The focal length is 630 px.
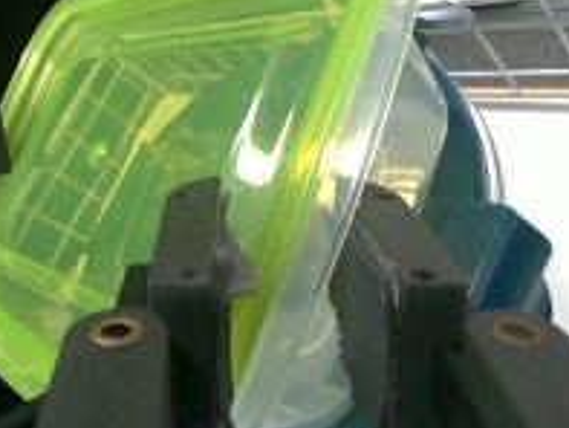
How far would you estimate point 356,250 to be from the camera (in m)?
0.088

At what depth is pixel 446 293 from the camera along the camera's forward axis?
74 mm

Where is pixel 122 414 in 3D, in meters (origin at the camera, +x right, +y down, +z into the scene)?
(-0.014, 0.017, 0.052)

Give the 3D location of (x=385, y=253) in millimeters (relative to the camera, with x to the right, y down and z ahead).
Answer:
(12, 5, 81)

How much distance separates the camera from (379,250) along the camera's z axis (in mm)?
82

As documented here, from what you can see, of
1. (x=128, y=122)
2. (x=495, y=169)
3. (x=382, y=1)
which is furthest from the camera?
(x=128, y=122)

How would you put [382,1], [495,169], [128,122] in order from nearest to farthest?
[382,1] < [495,169] < [128,122]

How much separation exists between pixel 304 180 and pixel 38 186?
0.427 feet

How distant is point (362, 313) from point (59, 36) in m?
0.158

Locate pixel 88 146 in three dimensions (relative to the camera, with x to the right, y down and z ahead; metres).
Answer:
(-0.062, -0.021, 0.193)

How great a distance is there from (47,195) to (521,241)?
137 mm

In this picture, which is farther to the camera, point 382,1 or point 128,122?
point 128,122

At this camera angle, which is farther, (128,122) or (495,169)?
(128,122)

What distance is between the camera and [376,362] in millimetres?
80

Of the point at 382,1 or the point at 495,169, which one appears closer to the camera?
the point at 382,1

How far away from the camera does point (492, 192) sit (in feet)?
0.468

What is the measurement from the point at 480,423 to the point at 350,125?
0.046 m

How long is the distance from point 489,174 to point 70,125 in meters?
0.126

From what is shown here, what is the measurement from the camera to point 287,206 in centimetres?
9.3

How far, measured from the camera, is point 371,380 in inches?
3.25

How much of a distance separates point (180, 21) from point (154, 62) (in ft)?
0.054

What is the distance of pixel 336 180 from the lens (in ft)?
0.306

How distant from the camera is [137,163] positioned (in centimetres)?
18.6
